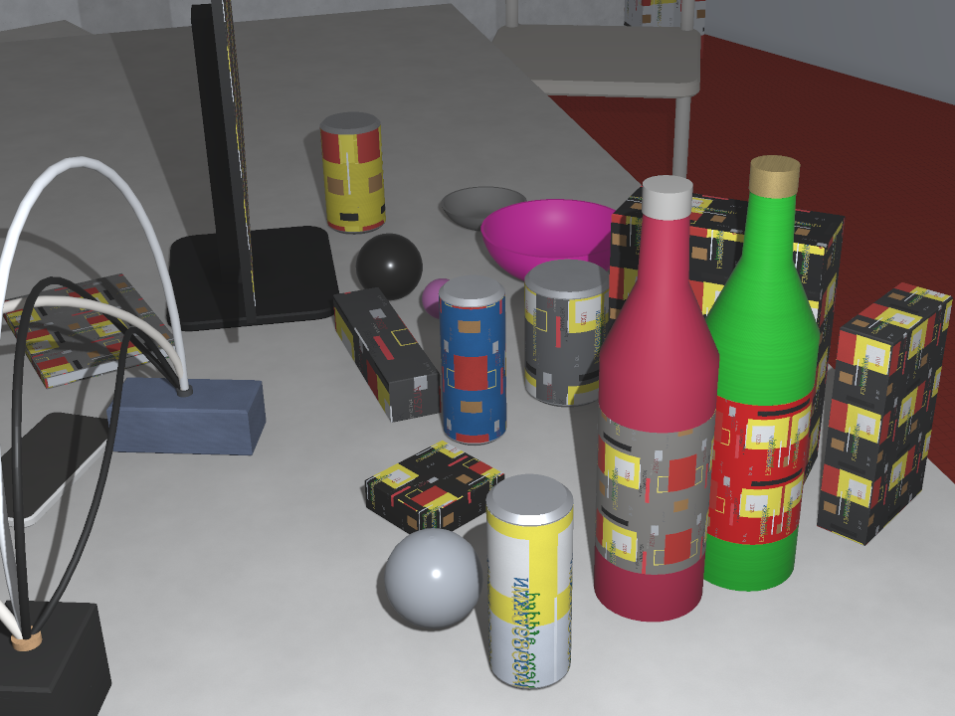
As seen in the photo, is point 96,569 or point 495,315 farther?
point 495,315

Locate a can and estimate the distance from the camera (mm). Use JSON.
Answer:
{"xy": [529, 580], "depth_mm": 830}

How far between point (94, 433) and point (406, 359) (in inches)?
10.57

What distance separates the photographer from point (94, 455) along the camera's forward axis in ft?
3.674

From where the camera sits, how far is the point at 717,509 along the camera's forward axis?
938mm

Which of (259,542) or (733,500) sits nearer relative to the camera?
(733,500)

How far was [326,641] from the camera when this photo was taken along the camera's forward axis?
921 mm

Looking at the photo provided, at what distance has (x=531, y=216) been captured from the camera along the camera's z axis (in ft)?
4.819

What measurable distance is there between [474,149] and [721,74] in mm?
2647

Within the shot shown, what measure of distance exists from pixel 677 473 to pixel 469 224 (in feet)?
2.232

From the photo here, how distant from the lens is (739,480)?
91.8 centimetres

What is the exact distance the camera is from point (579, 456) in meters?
1.117

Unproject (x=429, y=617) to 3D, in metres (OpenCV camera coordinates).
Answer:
(-0.032, 0.169, 0.900)

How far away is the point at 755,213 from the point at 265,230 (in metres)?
0.779

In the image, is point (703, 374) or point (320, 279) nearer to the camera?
point (703, 374)

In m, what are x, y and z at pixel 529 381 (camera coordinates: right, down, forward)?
(0.045, 0.020, 1.194)

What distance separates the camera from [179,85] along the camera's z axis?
80.10 inches

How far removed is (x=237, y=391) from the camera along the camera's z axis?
1135 millimetres
